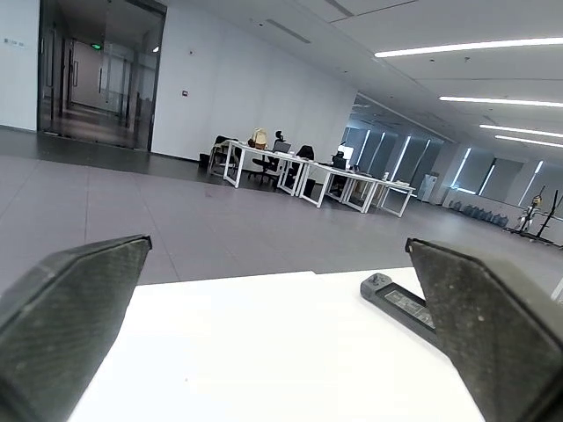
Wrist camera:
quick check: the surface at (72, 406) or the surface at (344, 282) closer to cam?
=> The surface at (72, 406), I think.
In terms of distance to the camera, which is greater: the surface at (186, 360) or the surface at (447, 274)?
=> The surface at (186, 360) is further away.
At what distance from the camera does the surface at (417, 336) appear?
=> About 45.6 cm.
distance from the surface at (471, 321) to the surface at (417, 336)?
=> That's roughly 46.4 cm.
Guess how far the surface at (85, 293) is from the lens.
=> Close to 6.5 cm.
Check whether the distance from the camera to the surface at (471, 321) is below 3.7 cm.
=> No.
